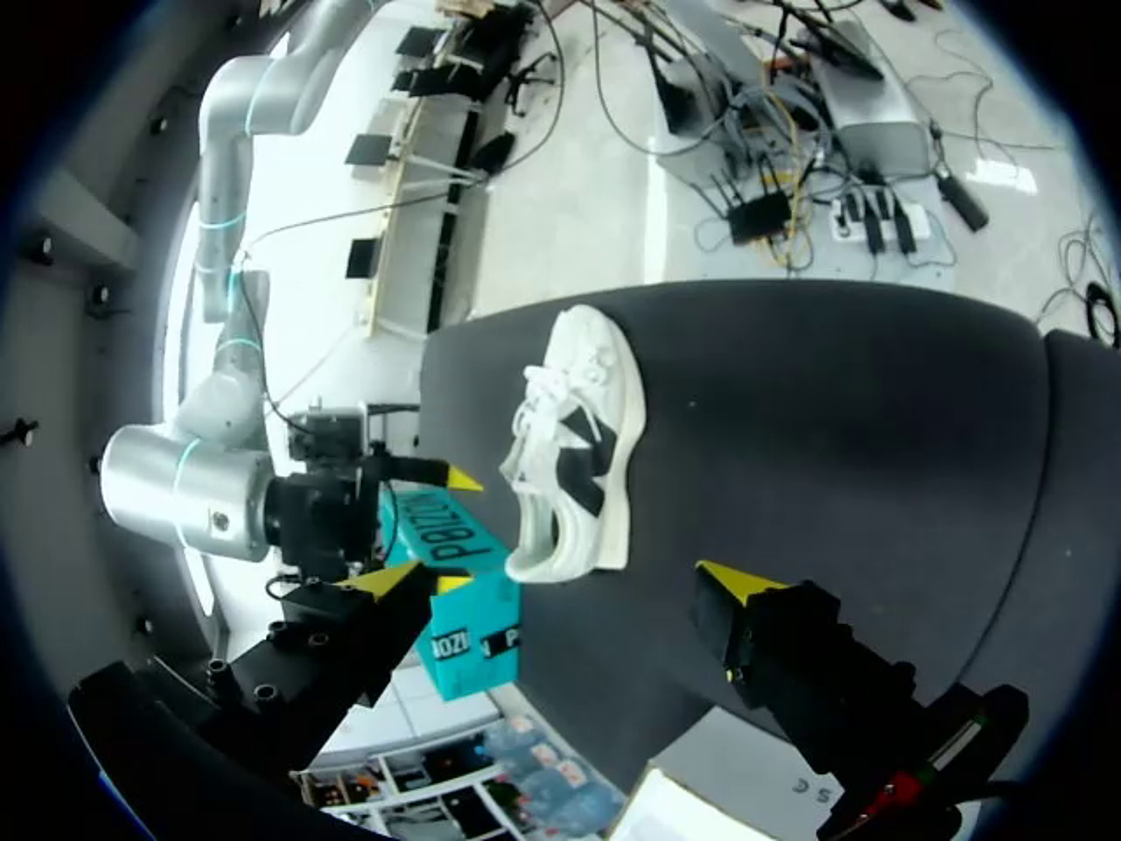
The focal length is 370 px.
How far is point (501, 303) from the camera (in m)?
2.242
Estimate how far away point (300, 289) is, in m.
2.360
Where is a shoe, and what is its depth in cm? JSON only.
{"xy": [582, 412], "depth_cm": 34.8}
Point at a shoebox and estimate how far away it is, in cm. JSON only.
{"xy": [468, 640], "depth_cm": 52.1}
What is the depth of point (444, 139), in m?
2.785
